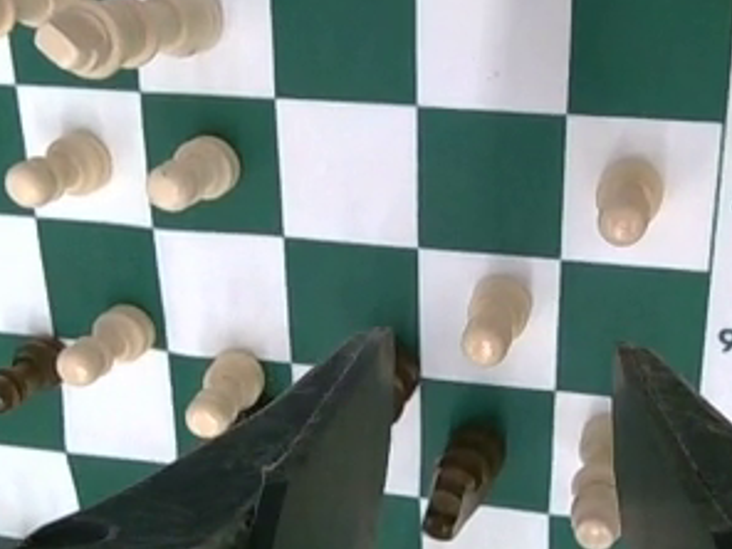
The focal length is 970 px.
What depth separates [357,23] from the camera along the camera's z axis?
235 millimetres

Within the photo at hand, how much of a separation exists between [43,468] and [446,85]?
0.587ft

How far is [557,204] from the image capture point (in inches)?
9.25

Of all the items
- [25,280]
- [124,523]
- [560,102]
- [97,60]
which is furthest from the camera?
[25,280]

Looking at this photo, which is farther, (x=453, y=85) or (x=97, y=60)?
(x=453, y=85)

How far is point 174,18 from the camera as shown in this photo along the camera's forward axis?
23.2 centimetres

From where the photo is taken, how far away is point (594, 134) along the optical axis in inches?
8.90

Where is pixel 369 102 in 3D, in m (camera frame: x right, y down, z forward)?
(0.001, -0.043, 0.242)

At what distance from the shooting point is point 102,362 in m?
0.270

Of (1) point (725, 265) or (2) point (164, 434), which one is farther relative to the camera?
(2) point (164, 434)

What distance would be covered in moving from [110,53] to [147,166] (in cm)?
6.1

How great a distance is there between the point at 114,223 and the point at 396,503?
0.111 meters

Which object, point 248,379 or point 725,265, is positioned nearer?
point 725,265

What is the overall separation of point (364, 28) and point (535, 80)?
0.043 m

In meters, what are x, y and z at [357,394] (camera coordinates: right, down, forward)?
(-0.001, 0.015, 0.123)

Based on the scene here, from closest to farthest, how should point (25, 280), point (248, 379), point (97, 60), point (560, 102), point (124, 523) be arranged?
point (124, 523) → point (97, 60) → point (560, 102) → point (248, 379) → point (25, 280)

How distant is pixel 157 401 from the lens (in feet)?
0.967

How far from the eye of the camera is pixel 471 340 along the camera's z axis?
22.6 centimetres

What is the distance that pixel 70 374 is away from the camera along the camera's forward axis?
267 mm

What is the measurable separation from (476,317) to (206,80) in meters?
0.092

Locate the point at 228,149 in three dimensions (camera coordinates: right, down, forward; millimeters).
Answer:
(-34, -32, 254)

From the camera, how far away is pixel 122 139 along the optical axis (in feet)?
0.877

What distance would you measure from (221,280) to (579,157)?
105 mm
